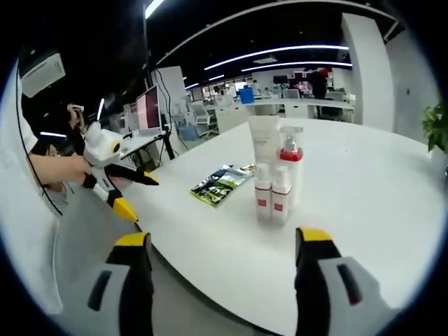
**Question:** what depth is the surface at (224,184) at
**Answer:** About 40.5 cm from the camera.

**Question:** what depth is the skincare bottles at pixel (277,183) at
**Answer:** About 21.1 cm from the camera.

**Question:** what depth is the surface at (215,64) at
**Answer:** About 421.6 cm from the camera.

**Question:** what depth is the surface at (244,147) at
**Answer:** About 62.3 cm from the camera.

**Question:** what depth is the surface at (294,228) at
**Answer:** About 23.0 cm from the camera.

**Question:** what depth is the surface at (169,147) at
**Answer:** About 85.2 cm from the camera.

